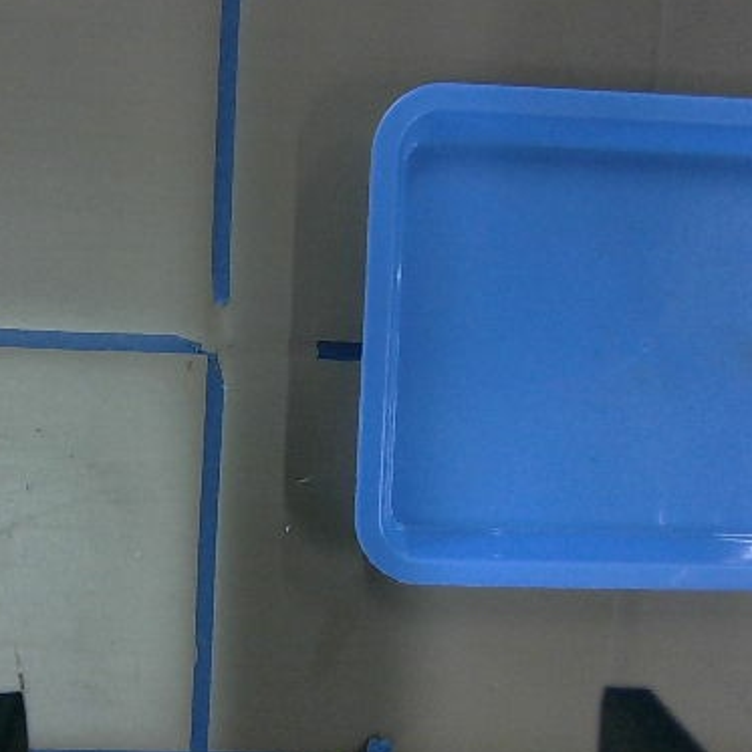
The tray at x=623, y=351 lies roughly 42.3 centimeters from the fingertips.
